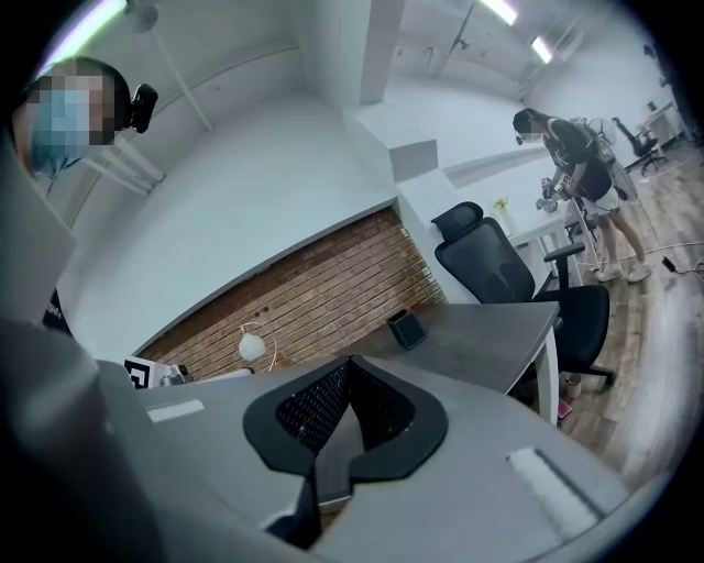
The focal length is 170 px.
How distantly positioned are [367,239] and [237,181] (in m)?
1.008

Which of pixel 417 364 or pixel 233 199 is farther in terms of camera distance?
pixel 233 199

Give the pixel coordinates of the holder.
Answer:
[406,329]

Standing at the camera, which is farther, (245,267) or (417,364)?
(245,267)

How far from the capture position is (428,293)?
105.3 cm

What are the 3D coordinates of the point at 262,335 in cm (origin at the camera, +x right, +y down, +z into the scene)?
(-57.0, 38.1, 92.9)

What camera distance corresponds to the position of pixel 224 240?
864 mm

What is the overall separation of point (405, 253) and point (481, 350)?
0.833 metres

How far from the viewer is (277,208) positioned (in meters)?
0.921

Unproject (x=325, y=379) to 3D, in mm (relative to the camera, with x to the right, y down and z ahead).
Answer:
(-16, 57, 81)

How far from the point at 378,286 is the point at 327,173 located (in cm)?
81.6

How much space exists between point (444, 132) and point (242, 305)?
217.5 cm

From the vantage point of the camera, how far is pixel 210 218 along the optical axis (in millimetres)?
876

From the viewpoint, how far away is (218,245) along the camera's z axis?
85.6 cm

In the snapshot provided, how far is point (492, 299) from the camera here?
0.671m

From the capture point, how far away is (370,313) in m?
1.004

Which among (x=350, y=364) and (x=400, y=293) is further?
(x=400, y=293)

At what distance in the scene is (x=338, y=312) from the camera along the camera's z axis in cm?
99.1
